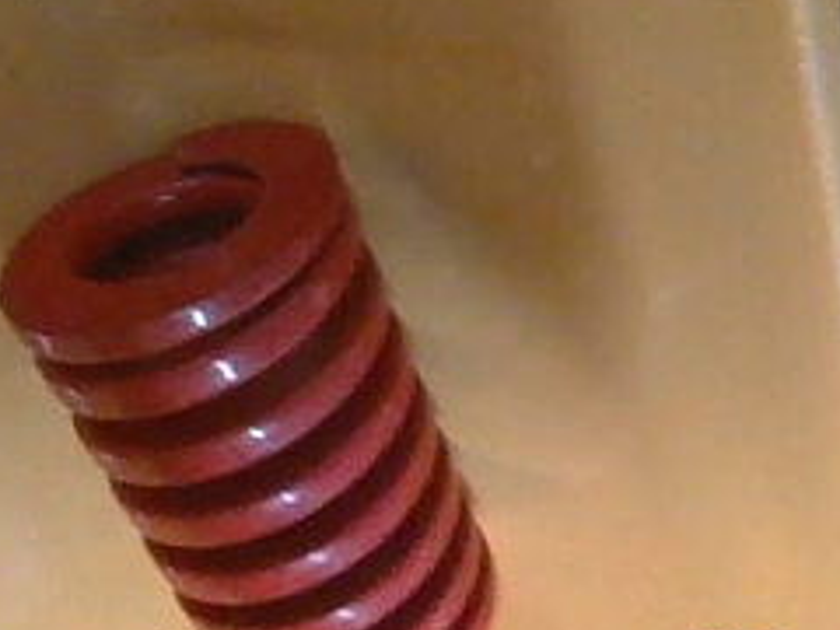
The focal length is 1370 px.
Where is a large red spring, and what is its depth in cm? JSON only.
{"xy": [194, 302], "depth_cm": 10.3}
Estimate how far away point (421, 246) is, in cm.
13.0
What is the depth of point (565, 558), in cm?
14.8
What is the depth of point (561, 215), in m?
0.12
